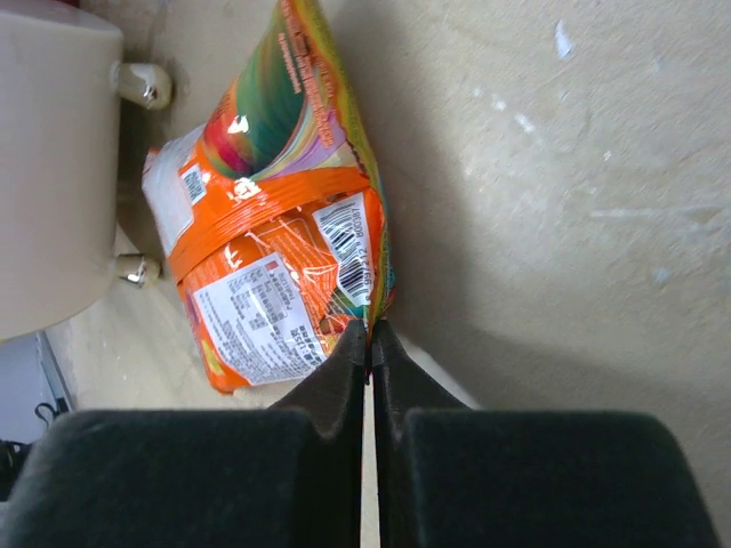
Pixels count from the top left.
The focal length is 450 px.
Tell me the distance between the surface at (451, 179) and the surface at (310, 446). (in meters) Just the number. 0.106
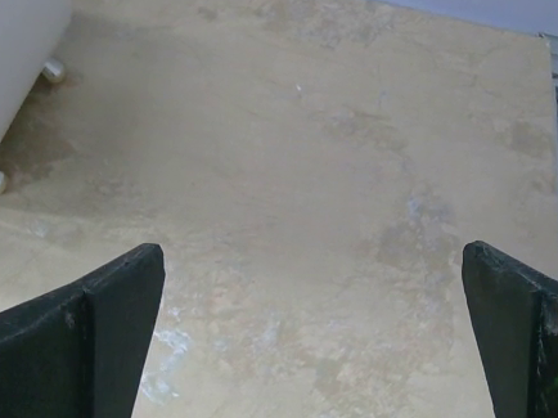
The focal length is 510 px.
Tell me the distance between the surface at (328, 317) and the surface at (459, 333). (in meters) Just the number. 0.120
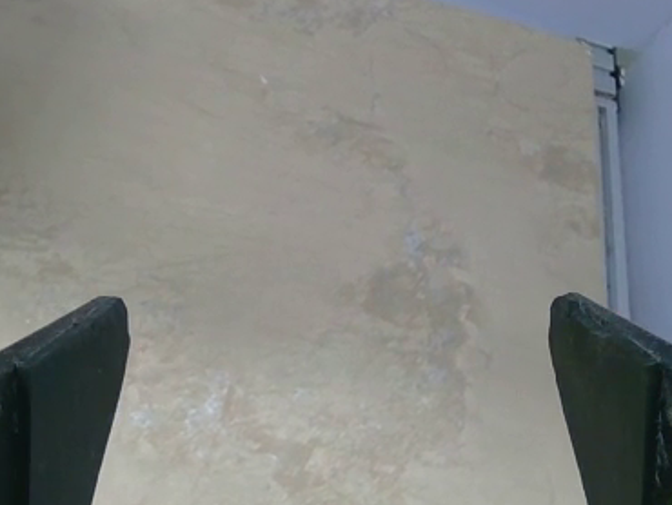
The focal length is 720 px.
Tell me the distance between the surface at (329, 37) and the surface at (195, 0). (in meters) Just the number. 0.113
